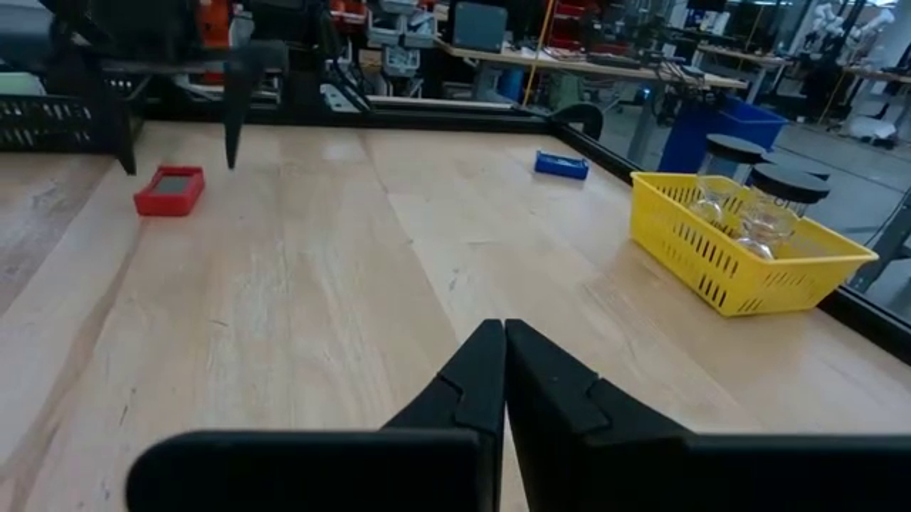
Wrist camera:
Sideways move to line up with the yellow tray near (748, 285), please. [inches]
Answer:
right: 7 in
Tell me which way, left or right, the TCP should go for the red timer near (165, 199).
Answer:
left
how far do I still have to push forward to be even with the yellow tray near (748, 285)
[inches]
Answer:
7 in
